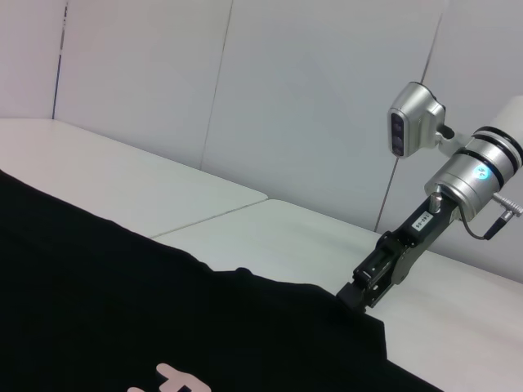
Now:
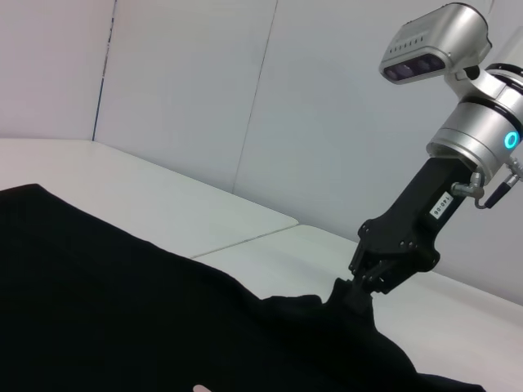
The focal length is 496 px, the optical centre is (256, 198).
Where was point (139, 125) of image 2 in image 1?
[100, 102]
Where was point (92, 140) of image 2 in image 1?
[52, 119]
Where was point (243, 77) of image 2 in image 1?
[206, 49]
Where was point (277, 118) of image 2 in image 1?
[242, 92]
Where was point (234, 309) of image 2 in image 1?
[200, 286]
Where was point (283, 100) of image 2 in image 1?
[248, 72]
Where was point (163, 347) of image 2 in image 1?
[126, 327]
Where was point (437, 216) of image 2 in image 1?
moved
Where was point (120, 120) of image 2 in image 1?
[80, 97]
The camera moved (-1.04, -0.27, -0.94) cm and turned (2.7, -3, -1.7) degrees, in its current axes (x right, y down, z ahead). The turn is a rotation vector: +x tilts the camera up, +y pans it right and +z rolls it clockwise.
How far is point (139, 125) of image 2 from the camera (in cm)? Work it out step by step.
In image 1: (100, 102)
Lens distortion: small
With the camera's turn undone = (100, 102) rotated by (-2.7, 3, 1.7) degrees = (132, 123)
Parallax in x = 132 - 139 = -7 px, too small to triangulate
Depth ~ 105.9 cm
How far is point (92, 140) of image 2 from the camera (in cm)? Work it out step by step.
In image 1: (52, 119)
Lens distortion: small
With the camera's turn undone = (52, 119) rotated by (-2.7, 3, 1.7) degrees = (85, 139)
Parallax in x = 85 - 92 = -7 px, too small to triangulate
Depth ~ 110.4 cm
